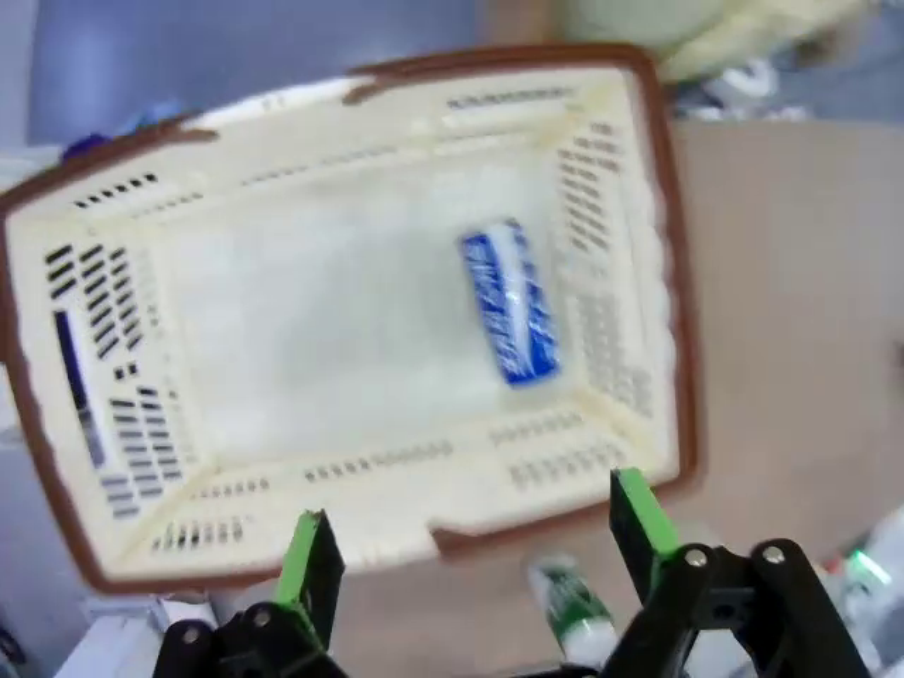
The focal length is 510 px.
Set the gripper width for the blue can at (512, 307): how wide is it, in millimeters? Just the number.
57
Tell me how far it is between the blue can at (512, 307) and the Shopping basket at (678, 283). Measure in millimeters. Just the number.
189
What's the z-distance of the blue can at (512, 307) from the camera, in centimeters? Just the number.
42.1
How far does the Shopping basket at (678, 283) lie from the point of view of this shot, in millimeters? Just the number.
242
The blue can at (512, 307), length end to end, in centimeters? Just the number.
13.7
